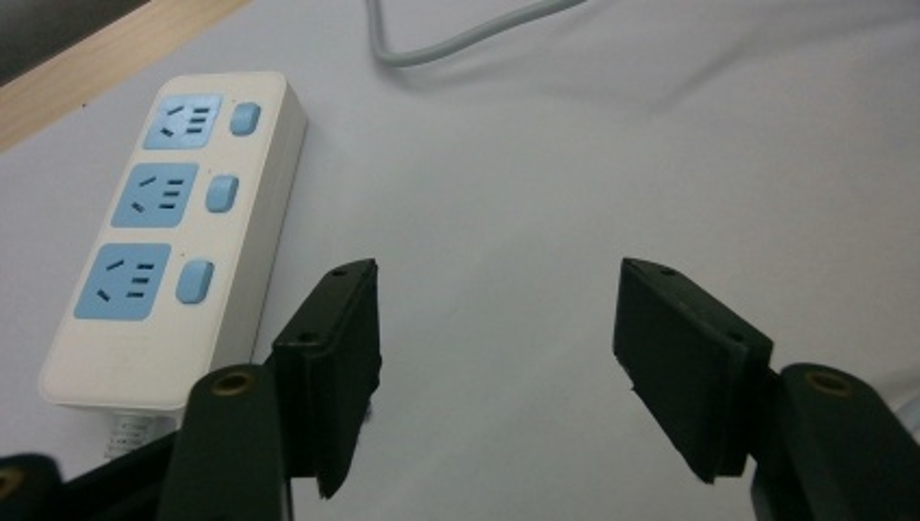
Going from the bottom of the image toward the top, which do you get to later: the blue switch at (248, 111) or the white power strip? the blue switch
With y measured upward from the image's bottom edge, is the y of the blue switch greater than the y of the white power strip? yes
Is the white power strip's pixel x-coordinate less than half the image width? yes
